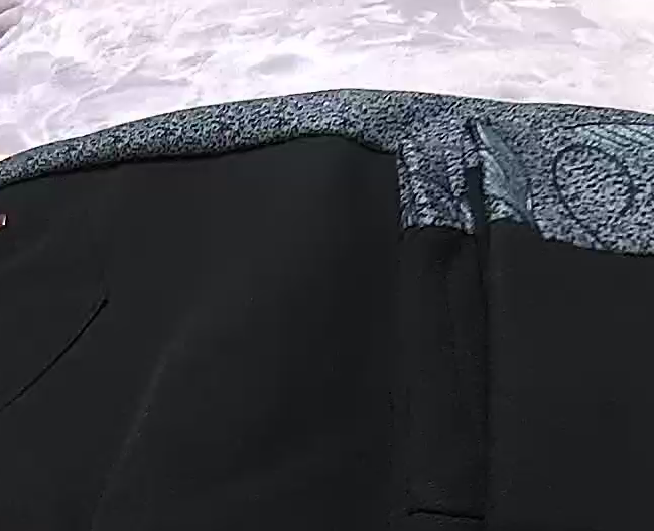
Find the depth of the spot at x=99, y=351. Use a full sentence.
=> The spot at x=99, y=351 is at a depth of 19.7 centimeters.
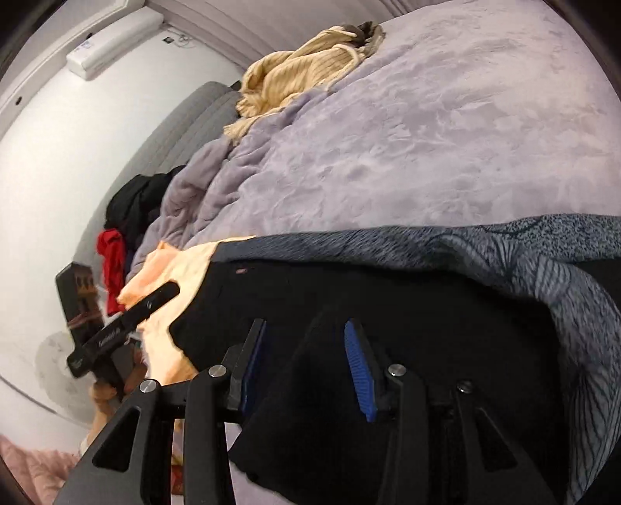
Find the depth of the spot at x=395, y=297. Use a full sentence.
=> The spot at x=395, y=297 is at a depth of 14.0 centimeters.
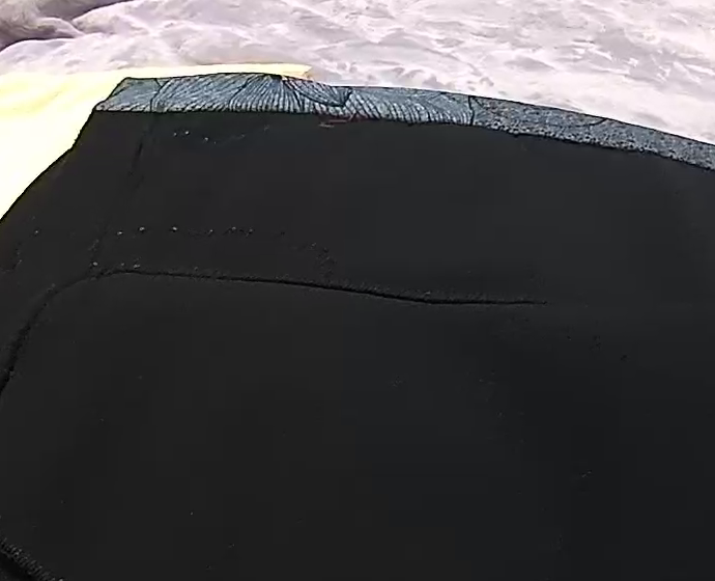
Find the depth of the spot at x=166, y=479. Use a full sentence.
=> The spot at x=166, y=479 is at a depth of 15.8 centimeters.
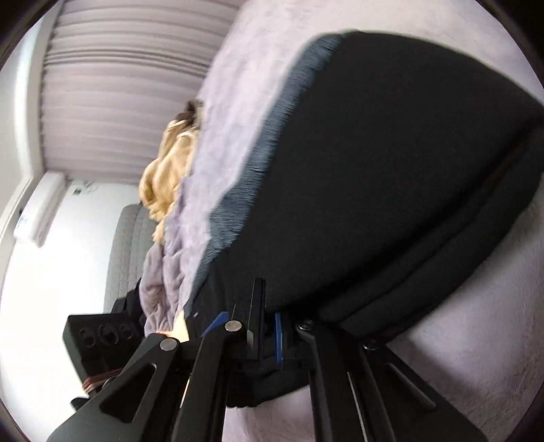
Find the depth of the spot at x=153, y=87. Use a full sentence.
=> The spot at x=153, y=87 is at a depth of 126.8 centimeters.
